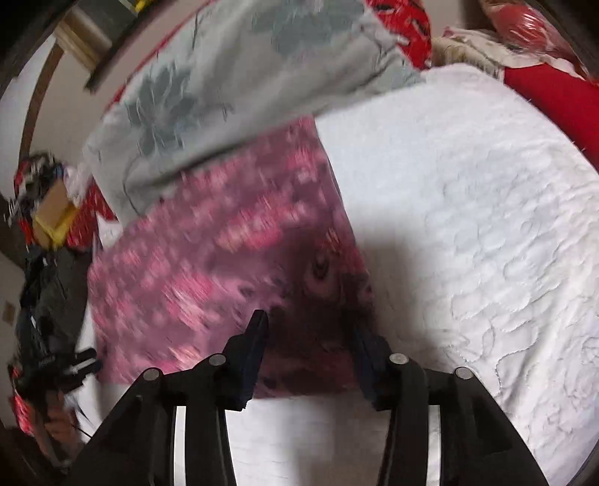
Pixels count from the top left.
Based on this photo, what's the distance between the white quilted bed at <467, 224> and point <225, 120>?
About 306 mm

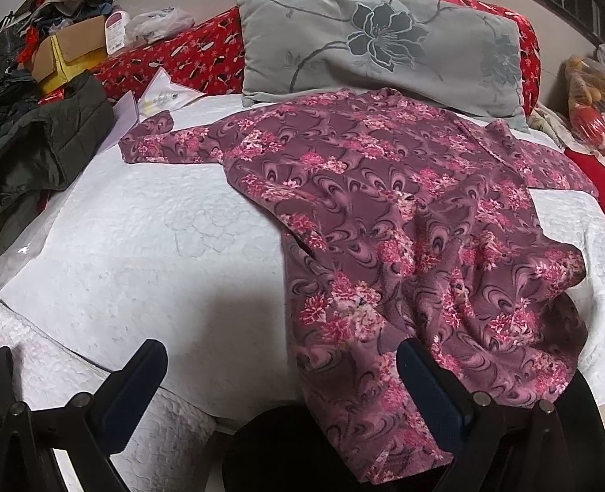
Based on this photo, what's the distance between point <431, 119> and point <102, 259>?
About 469 mm

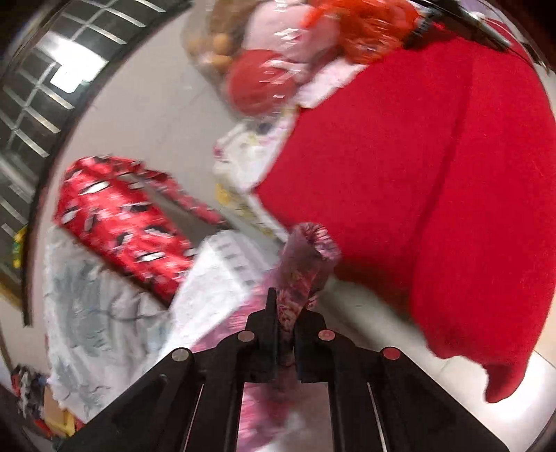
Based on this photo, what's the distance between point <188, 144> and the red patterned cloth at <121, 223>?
About 344 mm

